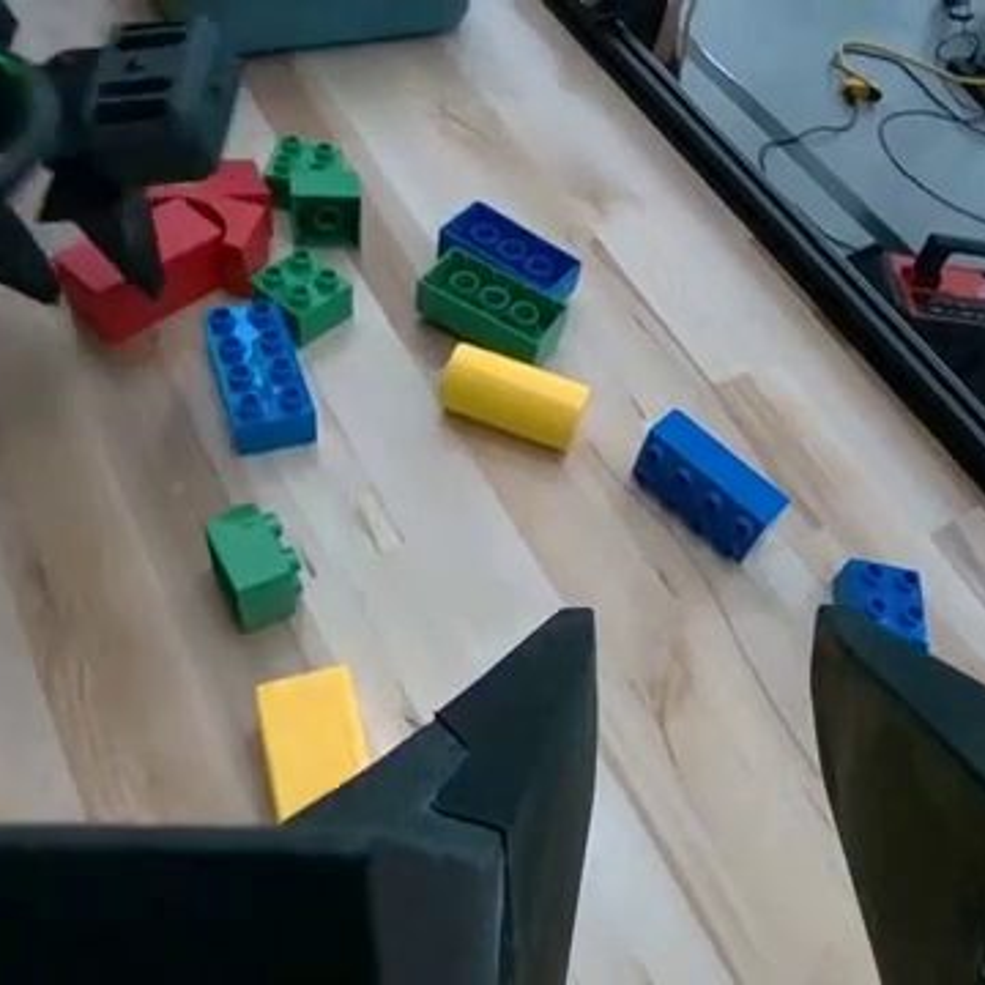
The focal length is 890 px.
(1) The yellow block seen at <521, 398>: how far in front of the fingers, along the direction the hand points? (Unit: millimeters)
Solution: 274 millimeters
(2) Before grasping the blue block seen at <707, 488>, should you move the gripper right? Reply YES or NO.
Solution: YES
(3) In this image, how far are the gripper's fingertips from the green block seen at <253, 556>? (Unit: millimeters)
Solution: 235 millimeters
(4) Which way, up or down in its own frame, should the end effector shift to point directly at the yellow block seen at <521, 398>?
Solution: down
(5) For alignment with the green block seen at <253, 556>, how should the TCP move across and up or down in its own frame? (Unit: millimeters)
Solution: left 134 millimeters, down 70 millimeters
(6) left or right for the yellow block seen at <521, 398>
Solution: left
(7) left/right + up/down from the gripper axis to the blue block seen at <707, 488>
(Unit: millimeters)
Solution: right 28 millimeters, down 72 millimeters
